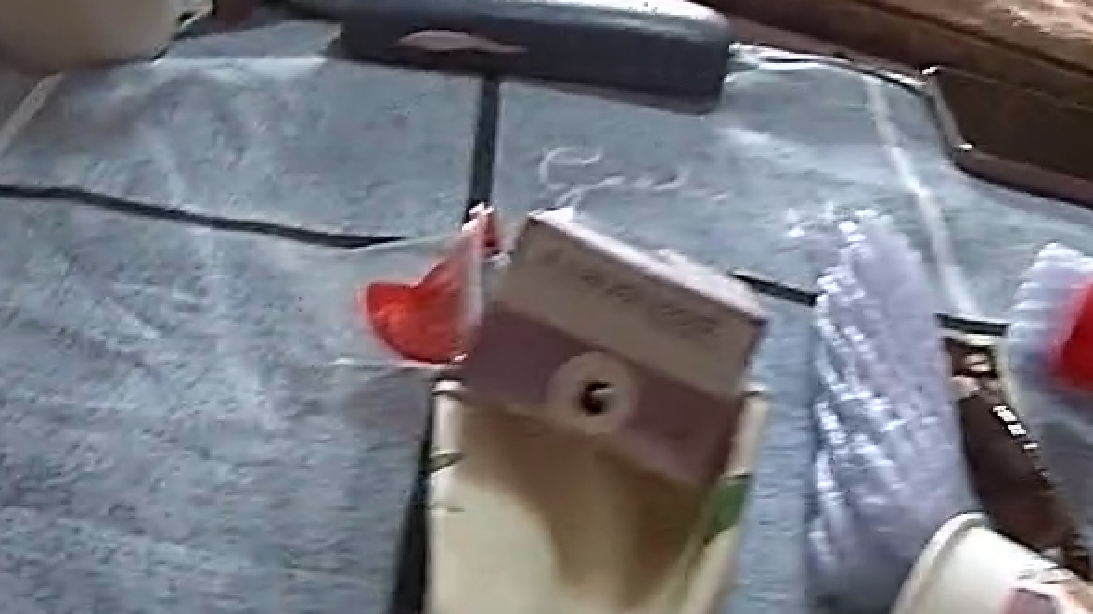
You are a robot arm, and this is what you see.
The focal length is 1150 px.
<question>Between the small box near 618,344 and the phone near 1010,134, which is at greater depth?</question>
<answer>The phone is deeper.</answer>
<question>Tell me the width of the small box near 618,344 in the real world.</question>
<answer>Just about 5.0cm.</answer>
